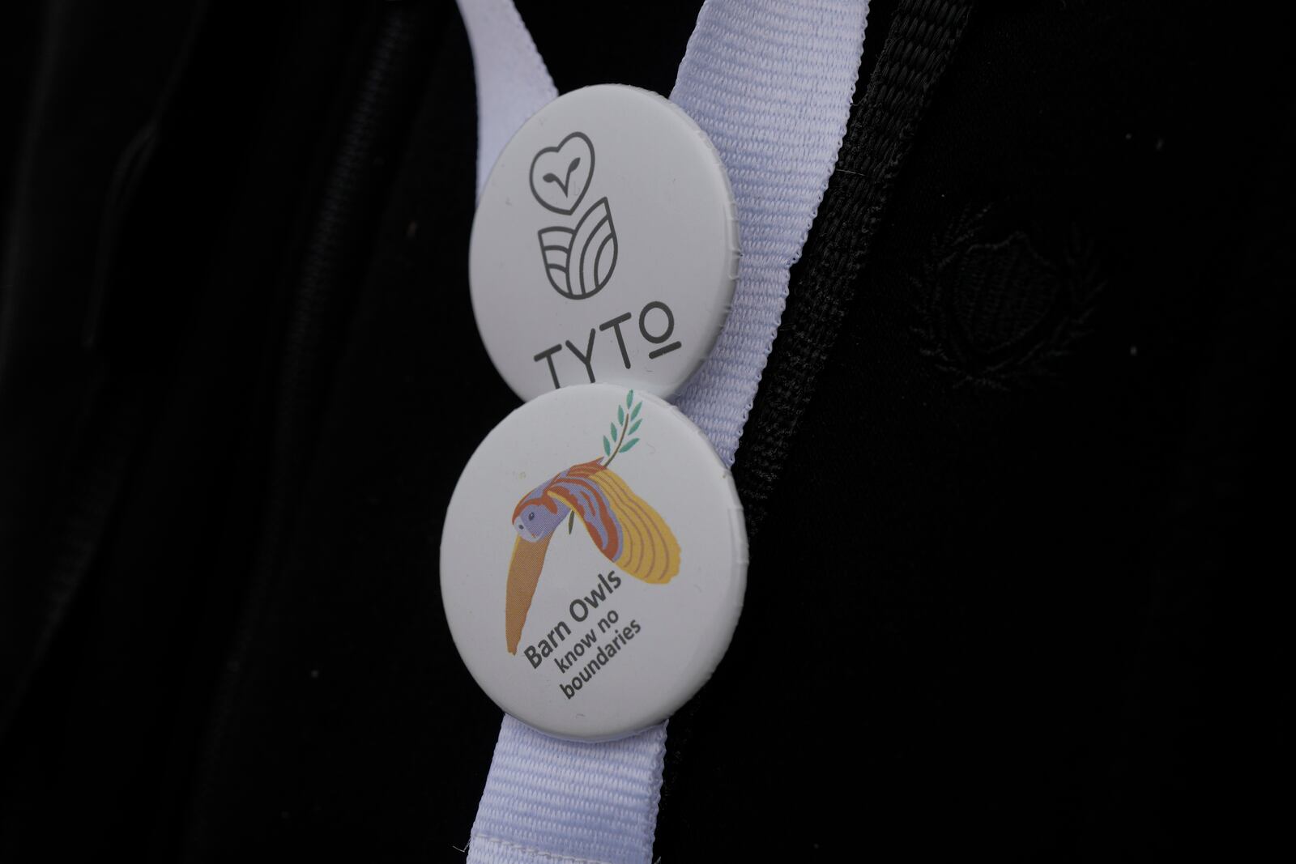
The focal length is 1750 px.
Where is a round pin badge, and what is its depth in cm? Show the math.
Location: (594, 561)
Endpoints: (578, 738), (607, 385)
Apparent size = √((607 − 578)² + (738 − 385)²) = 354 px
Physical size ≈ 4.9 cm
Distance from the camera = focal length × physical size / apparent size = 1750 × 4.9 / 354 = 24.2 cm
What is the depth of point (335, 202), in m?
0.307
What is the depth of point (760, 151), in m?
0.249
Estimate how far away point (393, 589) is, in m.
0.286
